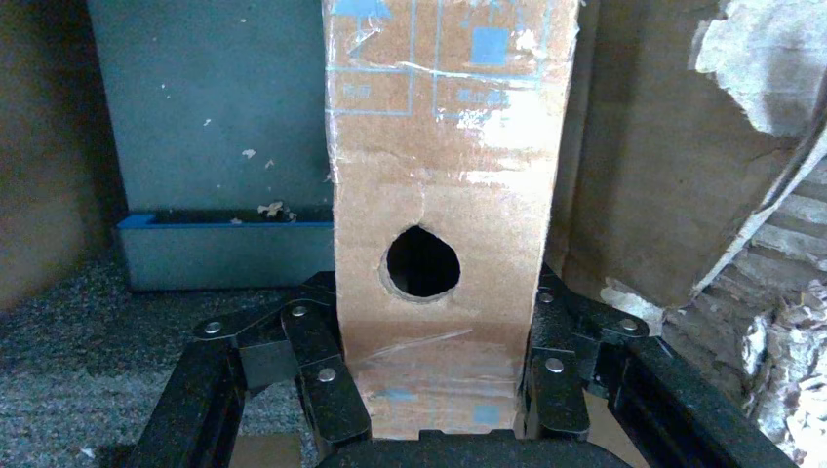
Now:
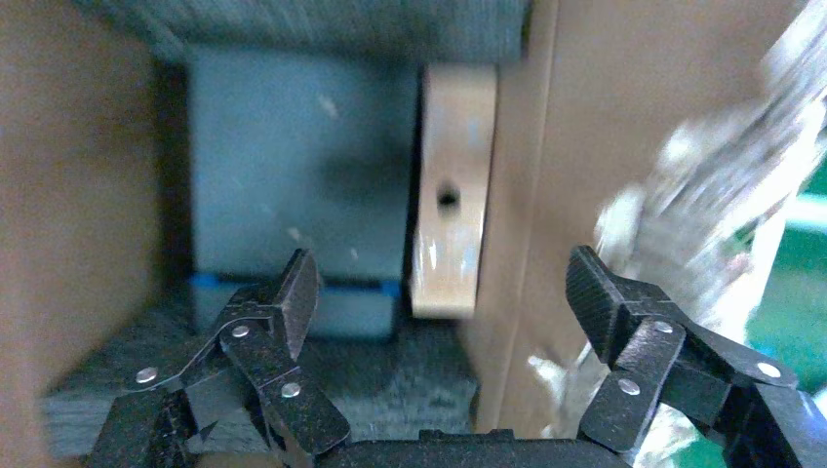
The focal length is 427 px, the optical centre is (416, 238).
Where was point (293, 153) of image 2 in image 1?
[240, 27]
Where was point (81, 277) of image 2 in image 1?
out of view
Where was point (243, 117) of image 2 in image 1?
out of view
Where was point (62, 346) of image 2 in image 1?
out of view
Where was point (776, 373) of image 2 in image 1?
on the gripper
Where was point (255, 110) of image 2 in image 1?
out of view
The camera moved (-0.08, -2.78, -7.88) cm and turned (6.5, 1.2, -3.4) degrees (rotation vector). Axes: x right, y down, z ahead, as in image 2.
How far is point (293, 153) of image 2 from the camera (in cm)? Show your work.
Match in image 1: (240, 27)
Lens distortion: small
With the camera's turn undone = (240, 27) rotated by (-6.5, -1.2, 3.4) degrees = (249, 73)
Shift in y = 73 - 153 = -80 px
Pixels from centre = 73 - 238 = -165 px
Depth = (focal length * move down - pixels from centre * move ahead) / shift = (427 * (-2.78) - (-165) * (-7.88)) / (-80) = (-1187.06 - 1300.2) / (-80) = -2487.26 / (-80) = 31.1 cm
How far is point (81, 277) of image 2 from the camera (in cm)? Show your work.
Match in image 1: out of view, so can't triangulate
Depth ~ 27.1 cm
